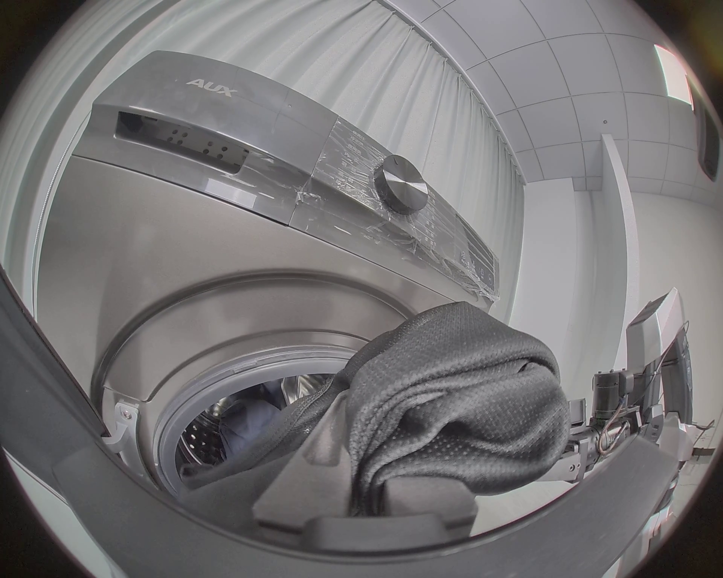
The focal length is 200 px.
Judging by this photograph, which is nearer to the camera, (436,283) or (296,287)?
(296,287)

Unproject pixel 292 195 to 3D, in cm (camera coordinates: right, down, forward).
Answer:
(-5.0, -6.8, 13.0)

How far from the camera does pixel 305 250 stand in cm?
14.4

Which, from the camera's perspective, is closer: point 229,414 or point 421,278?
point 421,278

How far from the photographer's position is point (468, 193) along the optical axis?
1.245 m

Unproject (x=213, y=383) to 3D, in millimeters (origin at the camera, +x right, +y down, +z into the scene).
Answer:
(-115, 75, 120)

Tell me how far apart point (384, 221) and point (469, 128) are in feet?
6.316

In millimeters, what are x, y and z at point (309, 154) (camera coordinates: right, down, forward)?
(-39, -101, 128)

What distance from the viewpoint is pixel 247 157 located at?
10.7 cm

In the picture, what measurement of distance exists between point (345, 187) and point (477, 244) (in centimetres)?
24.2

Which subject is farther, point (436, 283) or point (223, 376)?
point (436, 283)

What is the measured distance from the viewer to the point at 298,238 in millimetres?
140

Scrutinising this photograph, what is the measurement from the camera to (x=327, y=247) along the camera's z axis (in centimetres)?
15.2

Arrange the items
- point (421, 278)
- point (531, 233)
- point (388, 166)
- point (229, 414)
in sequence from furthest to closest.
point (531, 233), point (229, 414), point (421, 278), point (388, 166)

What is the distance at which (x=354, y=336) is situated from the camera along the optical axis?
0.192 m

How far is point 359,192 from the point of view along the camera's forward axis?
5.99 inches

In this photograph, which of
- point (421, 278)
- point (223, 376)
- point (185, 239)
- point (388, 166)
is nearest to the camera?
point (185, 239)

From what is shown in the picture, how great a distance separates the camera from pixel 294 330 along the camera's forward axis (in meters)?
0.159

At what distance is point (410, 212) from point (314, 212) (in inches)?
3.46

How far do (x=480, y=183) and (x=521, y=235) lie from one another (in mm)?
1441

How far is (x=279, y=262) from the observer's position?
13.6cm

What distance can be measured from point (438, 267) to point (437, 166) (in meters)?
1.149

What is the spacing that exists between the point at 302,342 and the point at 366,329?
0.065 metres
